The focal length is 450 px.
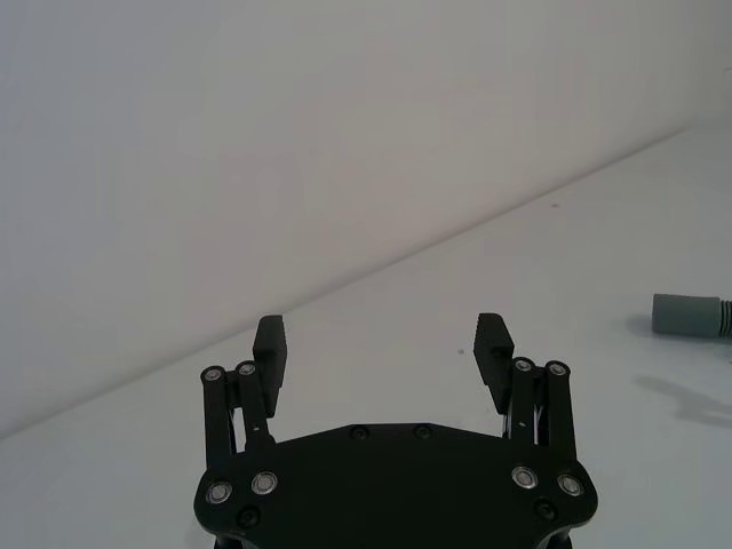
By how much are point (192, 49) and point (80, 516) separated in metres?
0.333

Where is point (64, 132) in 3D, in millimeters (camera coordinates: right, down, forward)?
(-208, -93, 305)

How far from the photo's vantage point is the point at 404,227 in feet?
1.606

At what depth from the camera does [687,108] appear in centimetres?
62.6

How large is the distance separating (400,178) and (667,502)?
1.127ft

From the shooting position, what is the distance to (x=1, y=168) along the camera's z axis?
29.3 cm

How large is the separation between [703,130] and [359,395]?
62.2 cm

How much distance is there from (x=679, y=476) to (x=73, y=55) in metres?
0.434

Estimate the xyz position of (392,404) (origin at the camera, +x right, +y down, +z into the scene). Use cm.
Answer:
(1.7, 9.4, 31.0)

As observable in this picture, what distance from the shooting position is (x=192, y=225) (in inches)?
14.53

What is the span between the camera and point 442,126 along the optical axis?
1.531 ft

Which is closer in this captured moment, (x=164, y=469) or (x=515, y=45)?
(x=164, y=469)

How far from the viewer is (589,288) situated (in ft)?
1.198

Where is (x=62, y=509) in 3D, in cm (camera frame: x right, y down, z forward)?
(-20.6, 16.3, 30.1)

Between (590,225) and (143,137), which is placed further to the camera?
(590,225)

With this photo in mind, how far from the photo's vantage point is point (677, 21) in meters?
0.553

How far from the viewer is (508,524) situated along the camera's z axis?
0.088 m

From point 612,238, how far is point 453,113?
0.651 feet

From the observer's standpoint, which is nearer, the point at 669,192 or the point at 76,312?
the point at 76,312

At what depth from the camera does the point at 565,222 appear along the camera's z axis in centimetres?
47.3

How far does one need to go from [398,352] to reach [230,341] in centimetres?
16.7
